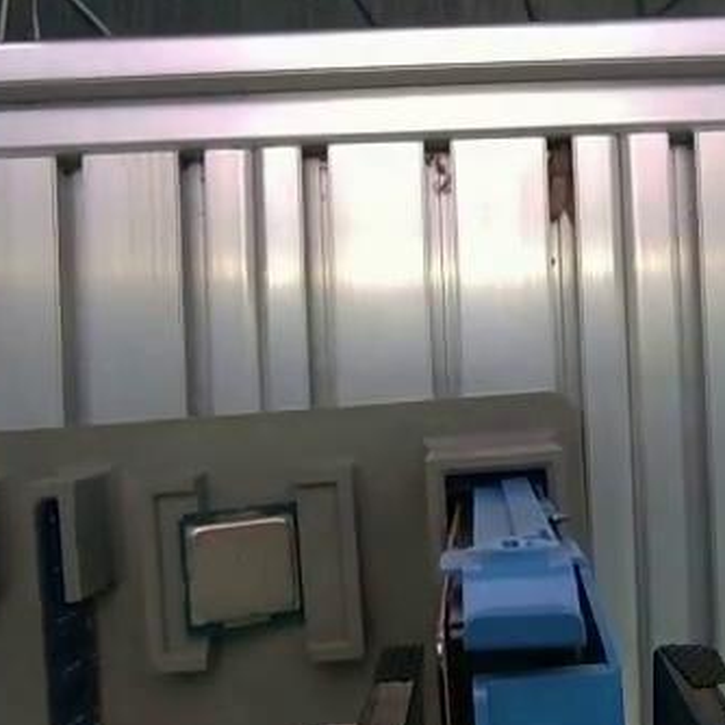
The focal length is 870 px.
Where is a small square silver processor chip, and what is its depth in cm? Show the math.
Pixel: (239, 558)
Opposite edges: (187, 573), (296, 565)
Span in pixels = sqrt((296 - 187)**2 + (573 - 565)**2) = 109 px
Physical span ~ 3.2 cm
Distance = focal length * physical span / span in pixels = 870 * 3.2 / 109 = 25.5 cm
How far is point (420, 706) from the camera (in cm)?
13.2
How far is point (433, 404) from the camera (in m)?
0.272
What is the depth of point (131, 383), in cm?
27.9
